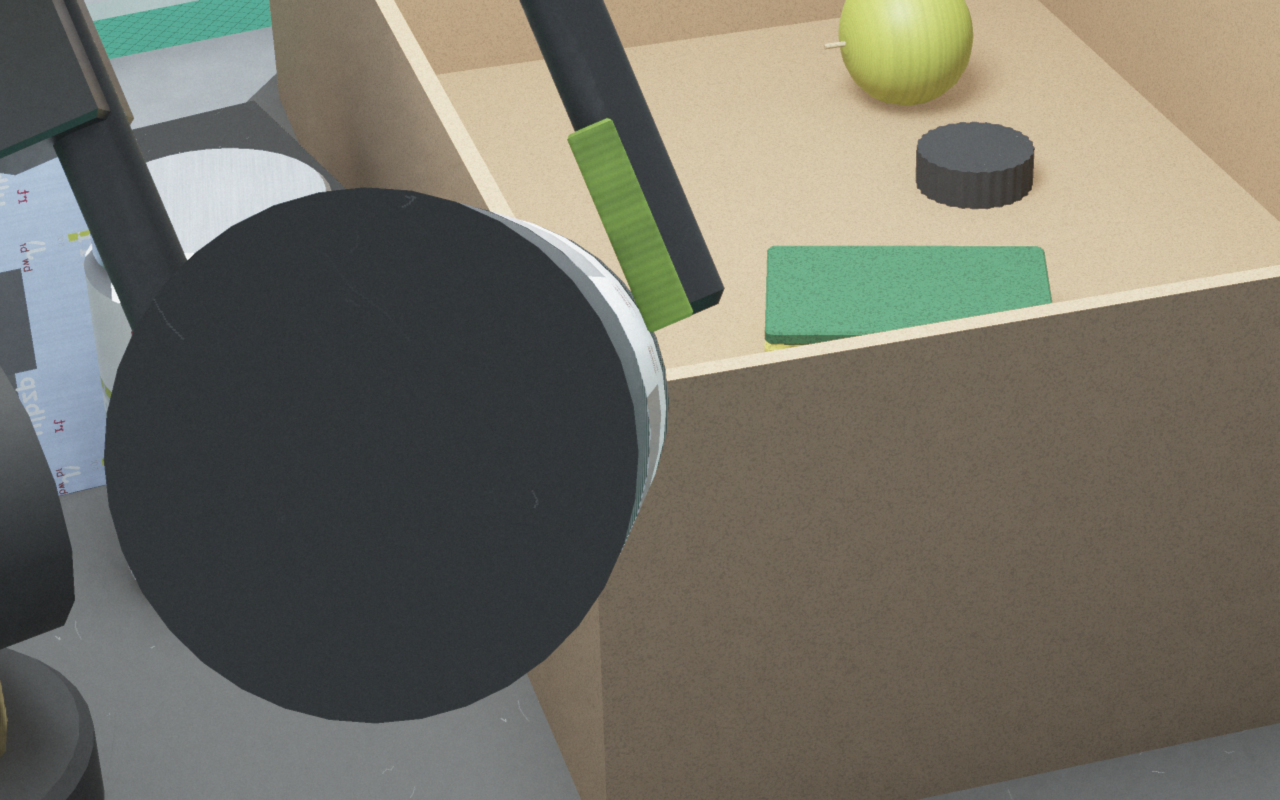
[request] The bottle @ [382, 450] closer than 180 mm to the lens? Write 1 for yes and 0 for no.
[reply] 0
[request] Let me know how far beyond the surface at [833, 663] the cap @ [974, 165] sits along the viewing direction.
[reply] Roughly 378 mm.
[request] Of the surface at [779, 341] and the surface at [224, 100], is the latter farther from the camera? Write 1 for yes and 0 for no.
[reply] 1
